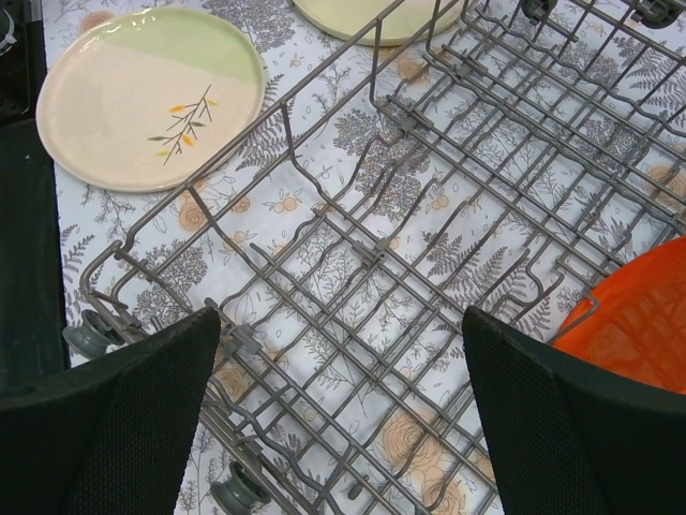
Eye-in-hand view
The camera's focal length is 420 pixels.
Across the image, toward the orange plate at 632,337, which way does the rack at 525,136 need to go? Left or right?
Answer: Right.
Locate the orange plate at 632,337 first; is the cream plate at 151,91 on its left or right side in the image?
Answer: Left.
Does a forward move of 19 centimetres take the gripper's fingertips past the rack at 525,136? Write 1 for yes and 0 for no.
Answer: 0
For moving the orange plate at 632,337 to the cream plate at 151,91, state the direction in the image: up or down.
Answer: Up.
